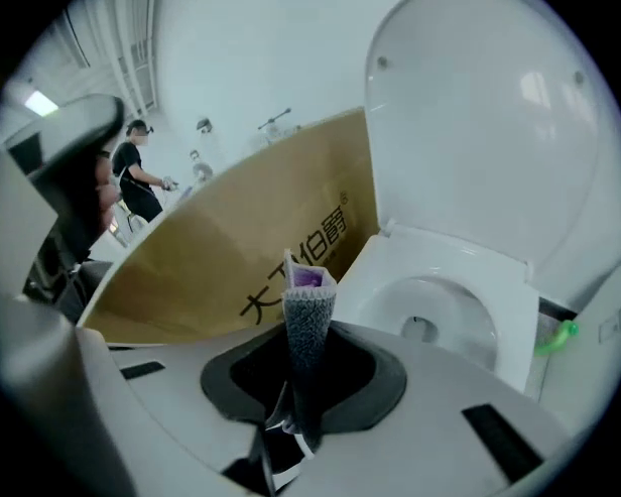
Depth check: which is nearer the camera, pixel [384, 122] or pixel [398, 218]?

Pixel [384, 122].

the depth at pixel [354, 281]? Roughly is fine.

28 centimeters.

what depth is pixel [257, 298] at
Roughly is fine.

29 centimeters.

